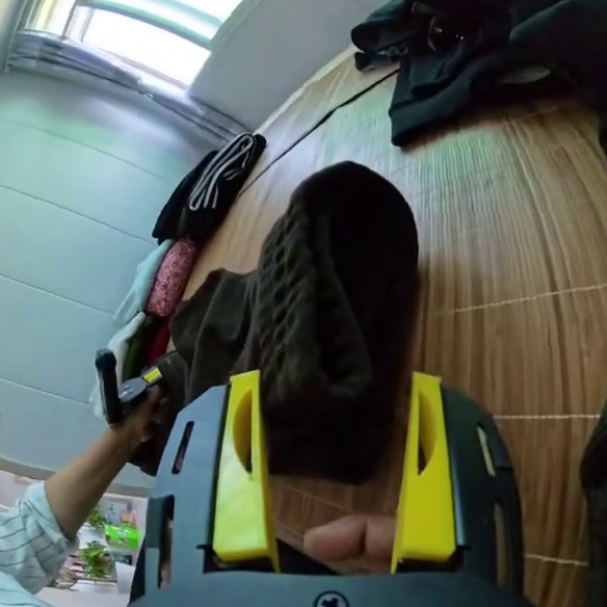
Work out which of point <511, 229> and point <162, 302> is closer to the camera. point <511, 229>
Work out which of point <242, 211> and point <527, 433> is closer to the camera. point <527, 433>
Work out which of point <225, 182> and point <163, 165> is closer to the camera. point <225, 182>
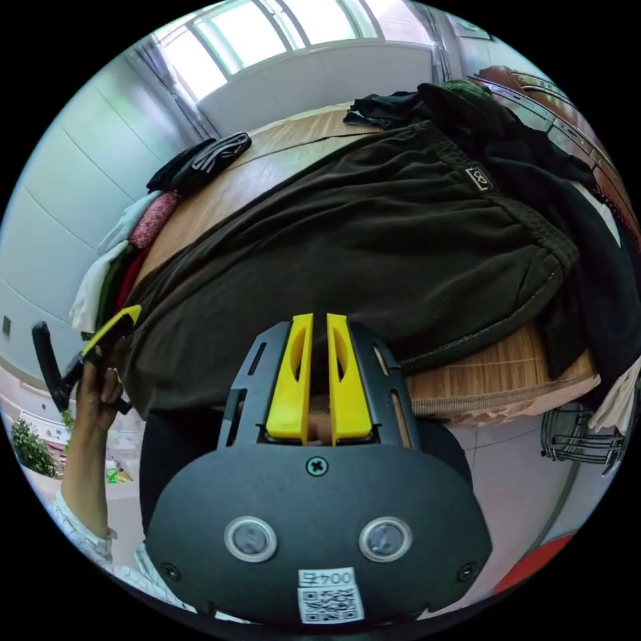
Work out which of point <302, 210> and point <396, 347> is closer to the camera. point <396, 347>
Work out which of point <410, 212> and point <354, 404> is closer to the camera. point <354, 404>
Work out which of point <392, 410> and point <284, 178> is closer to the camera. point <392, 410>
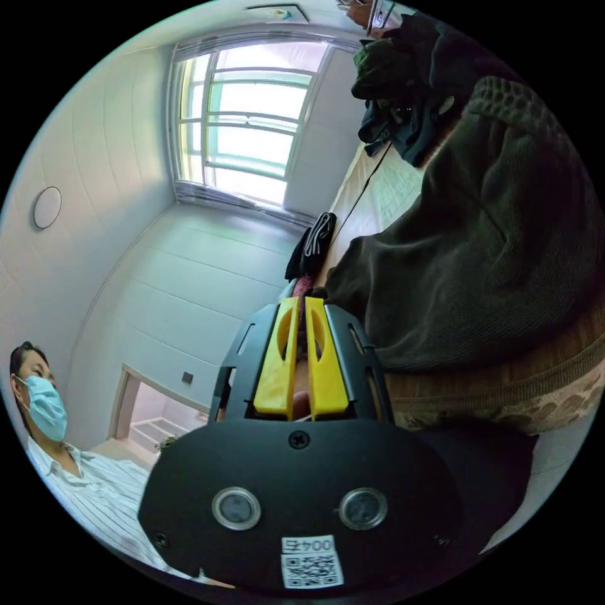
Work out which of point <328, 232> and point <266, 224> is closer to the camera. point <328, 232>
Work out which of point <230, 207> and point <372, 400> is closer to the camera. point <372, 400>
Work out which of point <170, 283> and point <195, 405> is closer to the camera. point <195, 405>
